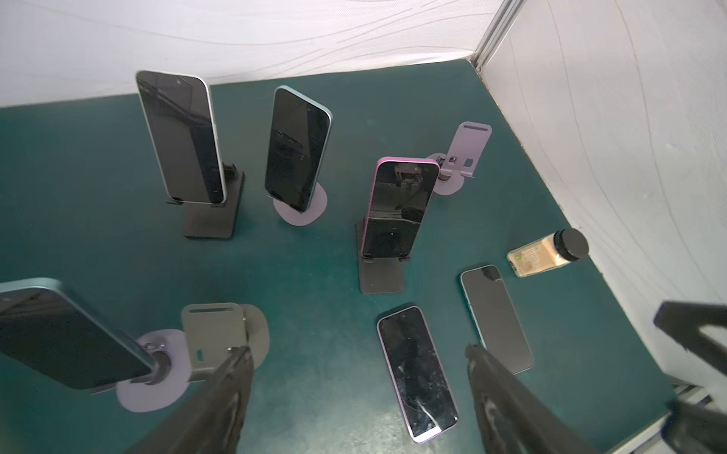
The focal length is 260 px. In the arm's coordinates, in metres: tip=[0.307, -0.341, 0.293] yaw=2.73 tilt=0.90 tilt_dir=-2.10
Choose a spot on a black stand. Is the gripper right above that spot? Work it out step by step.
Black stand: at (379, 271)
Spot straight below the gripper: (326, 348)
Offset right in the image: about 0.077 m
Offset up in the image: about 0.100 m
Image right, in the arm's axes = (cos(yaw), sin(yaw)) = (cos(2.73), sin(2.73)) = (-0.916, 0.400)
Image up, in the arm's axes = (-sin(yaw), cos(yaw)) = (-0.400, -0.916)
Move = offset right * image right + offset up * image up = 0.077 * (-0.916, 0.400) + 0.100 * (-0.400, -0.916) = (-0.111, -0.061) m
Goal = tip + move = (0.307, -0.341) + (-0.111, -0.061) = (0.196, -0.402) m
Length of the move = sqrt((-0.111)^2 + (-0.061)^2) = 0.127 m
Lined up (within 0.02 m)? 0.127 >= 0.02, so no
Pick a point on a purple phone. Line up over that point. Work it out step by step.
Purple phone: at (405, 178)
Spot straight below the gripper: (326, 348)
Offset right in the image: about 0.071 m
Offset up in the image: about 0.158 m
Image right, in the arm's axes = (cos(yaw), sin(yaw)) = (cos(2.73), sin(2.73)) = (-0.916, 0.400)
Image up, in the arm's axes = (-sin(yaw), cos(yaw)) = (-0.400, -0.916)
Move = offset right * image right + offset up * image up = 0.071 * (-0.916, 0.400) + 0.158 * (-0.400, -0.916) = (-0.128, -0.116) m
Goal = tip + move = (0.307, -0.341) + (-0.128, -0.116) = (0.179, -0.457) m
Length of the move = sqrt((-0.128)^2 + (-0.116)^2) = 0.173 m
Lined up before the move (within 0.02 m)? 0.173 >= 0.02, so no
